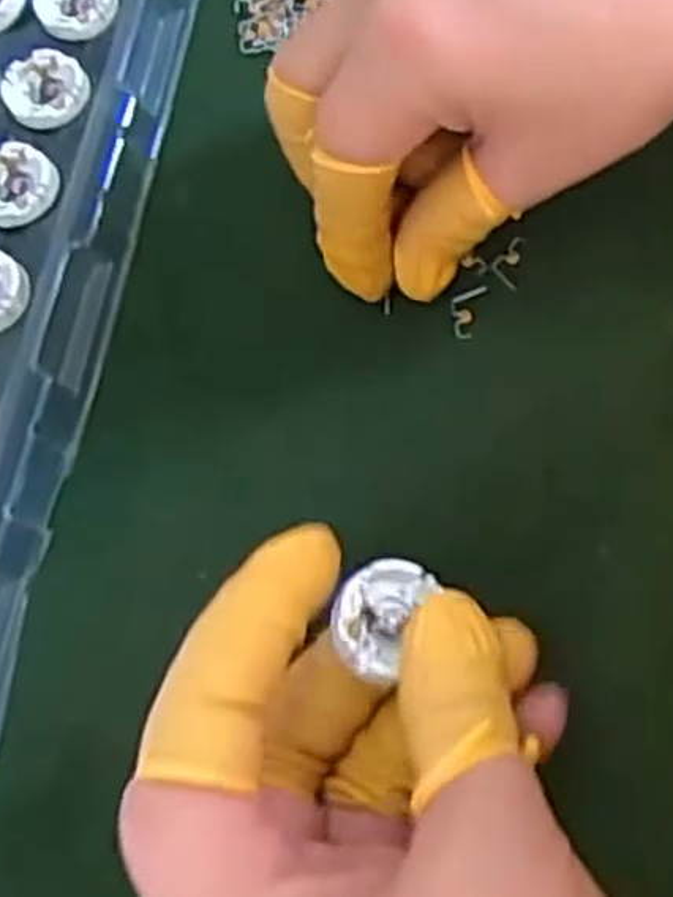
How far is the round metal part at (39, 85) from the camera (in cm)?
31.1
